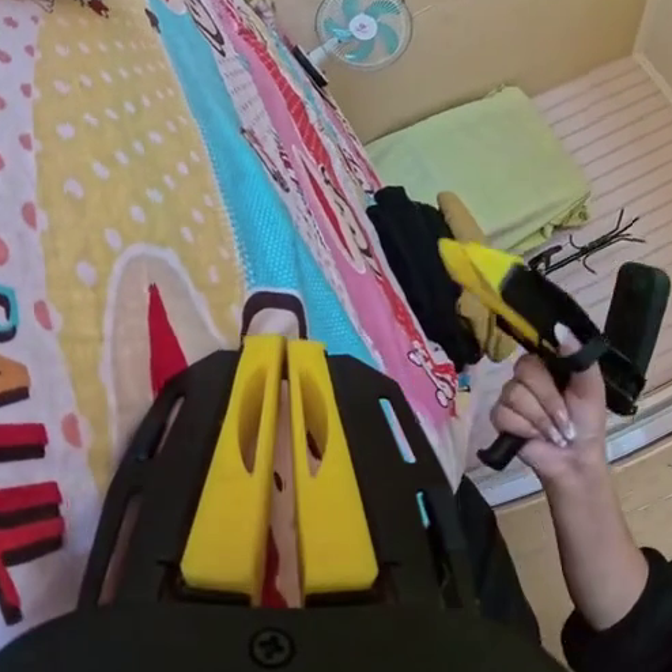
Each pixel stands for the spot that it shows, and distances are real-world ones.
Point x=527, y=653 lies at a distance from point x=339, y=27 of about one hundred seventy-six centimetres.
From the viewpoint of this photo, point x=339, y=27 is one hundred twenty-five centimetres away.
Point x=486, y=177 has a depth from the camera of two hundred eight centimetres.
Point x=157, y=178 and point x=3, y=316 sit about thirteen centimetres from each other.
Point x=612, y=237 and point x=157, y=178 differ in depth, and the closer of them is point x=157, y=178.
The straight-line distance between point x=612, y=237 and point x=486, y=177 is ninety-three centimetres.
